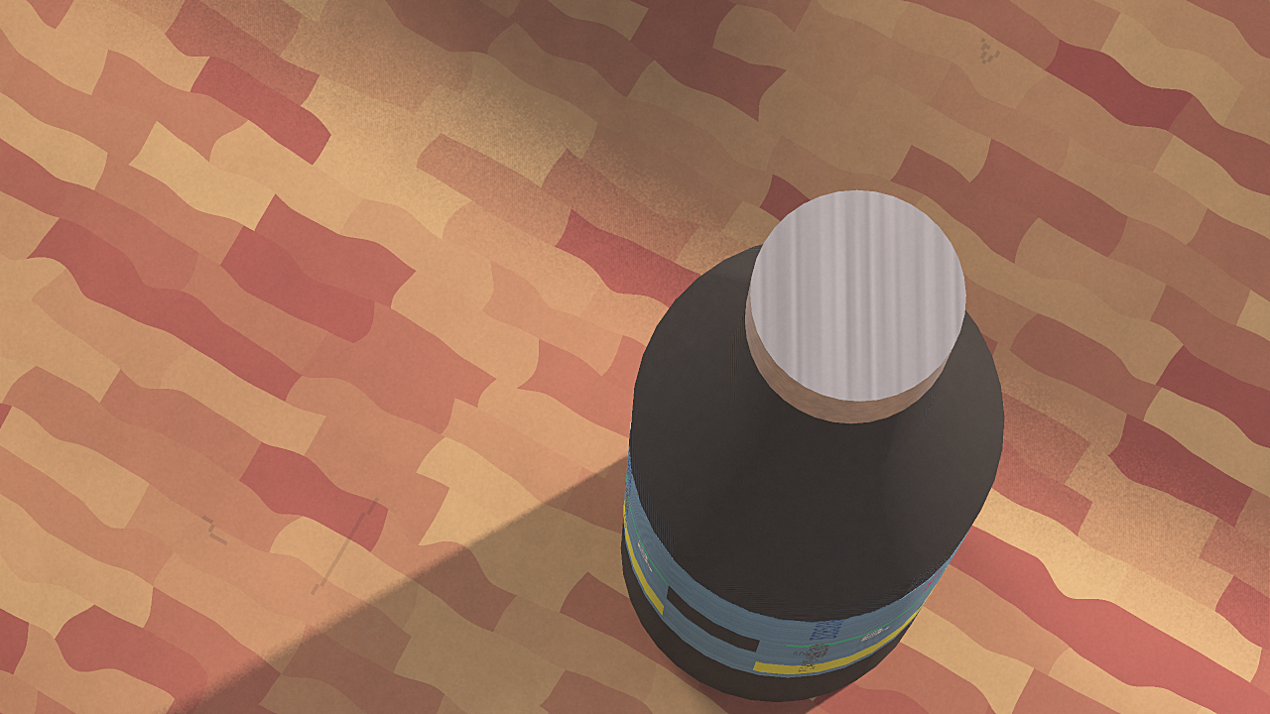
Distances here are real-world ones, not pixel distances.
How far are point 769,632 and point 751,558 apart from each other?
0.050 m

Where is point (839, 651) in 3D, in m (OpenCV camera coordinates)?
(0.036, 0.052, 0.725)

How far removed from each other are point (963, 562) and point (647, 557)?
10.4 cm

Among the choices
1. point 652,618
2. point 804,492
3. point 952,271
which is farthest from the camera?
point 652,618

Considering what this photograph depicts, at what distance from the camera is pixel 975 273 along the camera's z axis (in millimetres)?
811

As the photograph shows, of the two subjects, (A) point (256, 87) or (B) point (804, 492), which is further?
(A) point (256, 87)

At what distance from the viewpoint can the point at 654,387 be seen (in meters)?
0.656

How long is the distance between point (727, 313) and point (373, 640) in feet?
0.598

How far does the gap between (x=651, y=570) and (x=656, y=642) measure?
72mm

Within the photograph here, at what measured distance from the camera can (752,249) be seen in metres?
0.667

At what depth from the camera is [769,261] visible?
1.883ft

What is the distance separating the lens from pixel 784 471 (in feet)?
2.052

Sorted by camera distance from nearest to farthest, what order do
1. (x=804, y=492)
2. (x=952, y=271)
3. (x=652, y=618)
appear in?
(x=952, y=271) < (x=804, y=492) < (x=652, y=618)

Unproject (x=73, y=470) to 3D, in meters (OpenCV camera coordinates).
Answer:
(-0.109, 0.022, 0.800)

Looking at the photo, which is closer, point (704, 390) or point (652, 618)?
point (704, 390)

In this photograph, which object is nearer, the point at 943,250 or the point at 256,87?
the point at 943,250

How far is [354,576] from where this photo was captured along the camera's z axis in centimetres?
79.7

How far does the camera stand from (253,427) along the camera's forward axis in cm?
80.3

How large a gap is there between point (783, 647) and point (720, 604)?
1.17 inches

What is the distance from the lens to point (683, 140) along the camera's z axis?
81.5 centimetres

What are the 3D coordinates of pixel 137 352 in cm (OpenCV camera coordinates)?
(-9.7, -0.1, 80.5)

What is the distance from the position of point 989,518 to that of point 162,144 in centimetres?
17.8

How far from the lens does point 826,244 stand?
57.4cm
